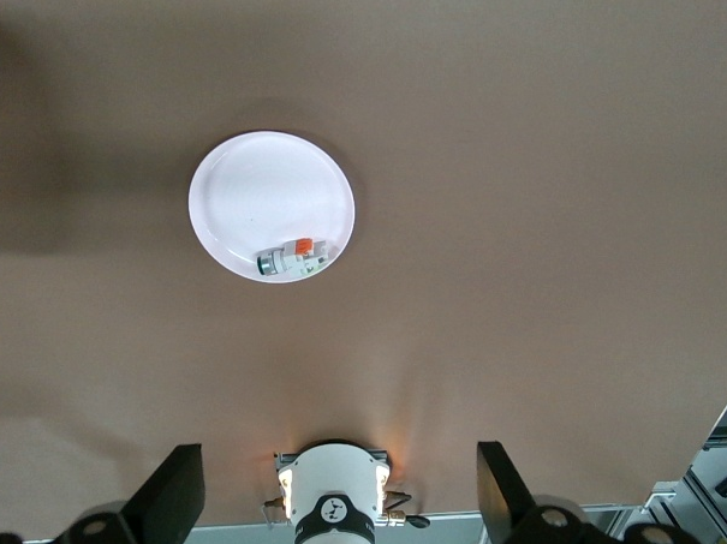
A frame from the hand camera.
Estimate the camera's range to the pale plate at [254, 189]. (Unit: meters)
0.52 m.
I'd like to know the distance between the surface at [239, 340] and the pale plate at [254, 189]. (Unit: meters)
0.22 m.
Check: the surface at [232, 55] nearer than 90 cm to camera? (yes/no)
Yes.
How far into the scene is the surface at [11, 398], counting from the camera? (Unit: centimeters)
66 cm.
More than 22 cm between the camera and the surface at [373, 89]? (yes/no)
Yes.
